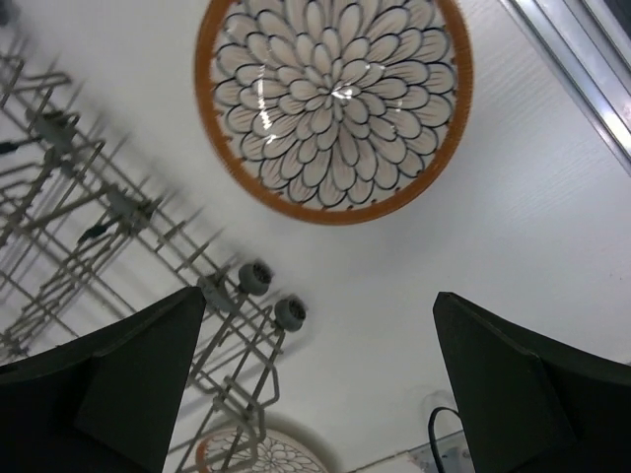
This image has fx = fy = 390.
what's the forward distance to the floral plate near [333, 102] from the fingertips along the gripper's axis
=> 20.6 centimetres
Test item: indicate whether the floral plate near [333, 102] is located left or right of the gripper.
=> right
